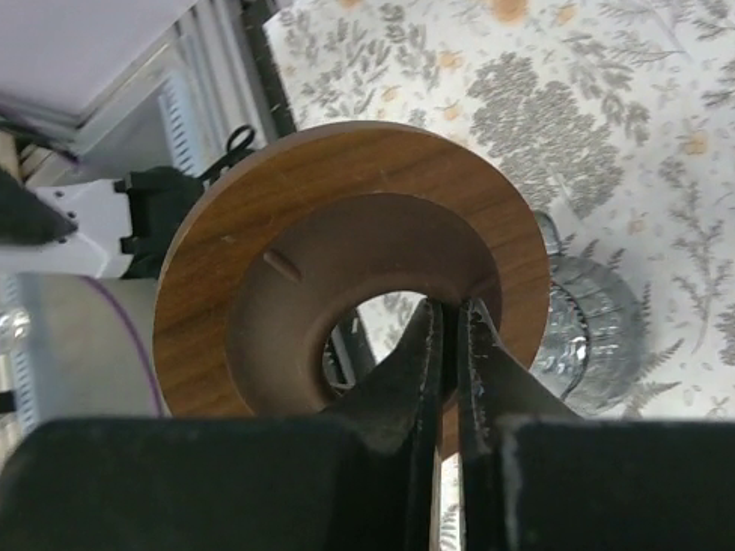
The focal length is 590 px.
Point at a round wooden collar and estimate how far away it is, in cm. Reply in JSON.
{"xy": [345, 214], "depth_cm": 13.6}
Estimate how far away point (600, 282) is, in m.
0.380
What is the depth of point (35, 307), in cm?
76.4
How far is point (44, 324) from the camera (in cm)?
74.9
